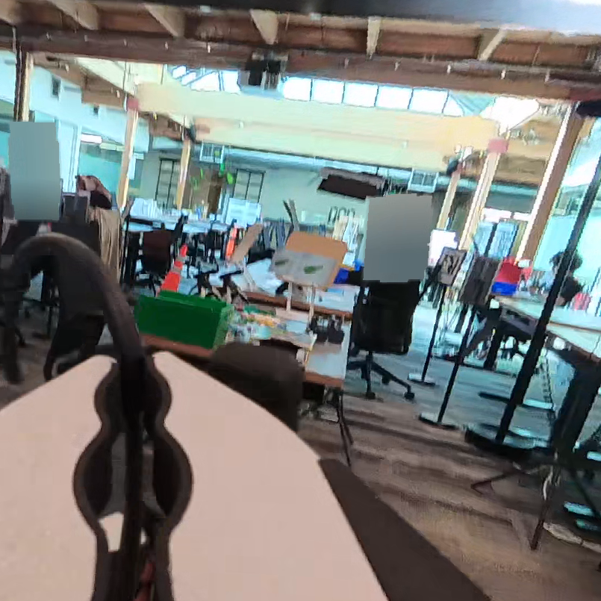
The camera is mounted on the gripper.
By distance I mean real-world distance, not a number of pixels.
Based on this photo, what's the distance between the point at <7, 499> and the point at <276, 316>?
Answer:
About 2.70 m
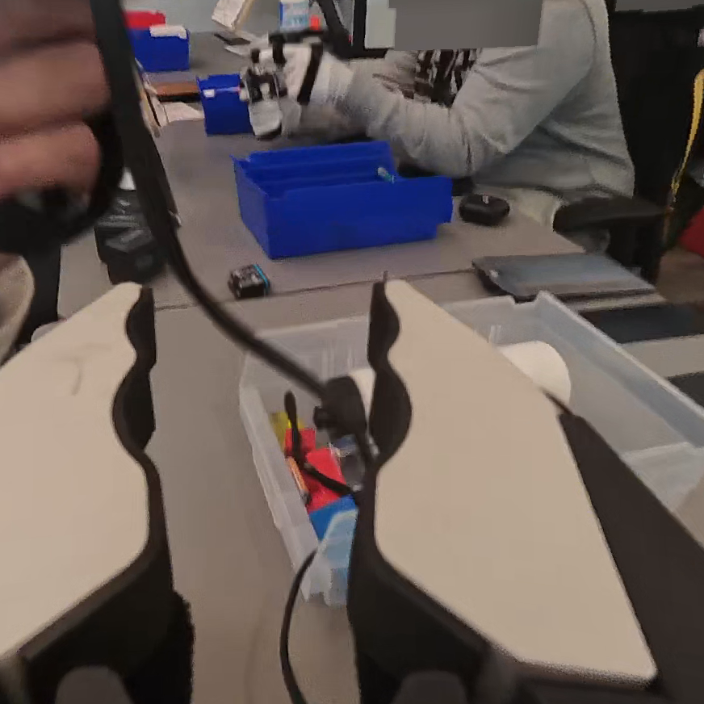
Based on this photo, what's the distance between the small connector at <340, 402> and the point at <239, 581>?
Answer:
About 0.16 m
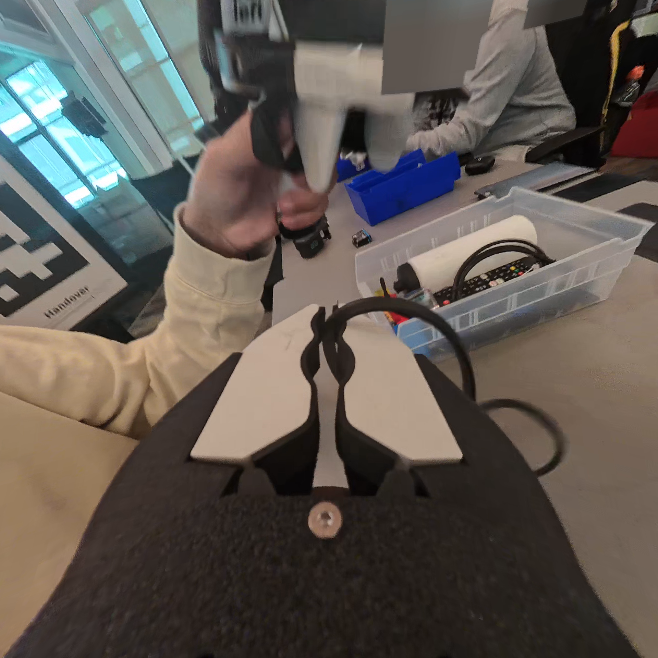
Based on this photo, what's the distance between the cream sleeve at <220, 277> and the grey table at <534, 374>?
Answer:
About 0.36 m
